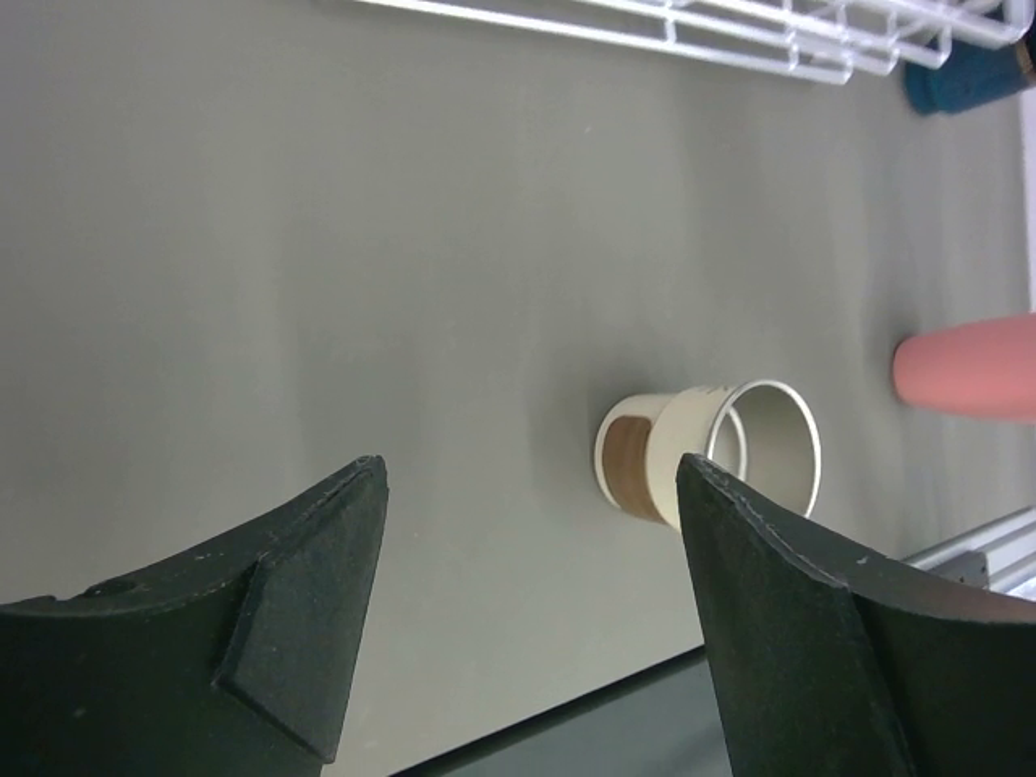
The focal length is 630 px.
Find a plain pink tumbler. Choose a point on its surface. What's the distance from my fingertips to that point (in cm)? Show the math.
Where the fingertips would meet: pixel (530, 471), depth ≈ 14.9 cm
Plain pink tumbler: pixel (973, 368), depth ≈ 43.0 cm
Forward = object depth − fingertip depth = 43.0 − 14.9 = 28.1 cm
Right of the fingertips ≈ 30.7 cm
Down from the fingertips ≈ -3.4 cm
Straight-line distance = √(forward² + right² + down²) = √(28.1² + 30.7² + (-3.4)²) = 41.8 cm
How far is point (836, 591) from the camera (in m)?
0.071
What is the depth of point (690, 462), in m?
0.138
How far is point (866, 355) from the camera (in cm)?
46.4
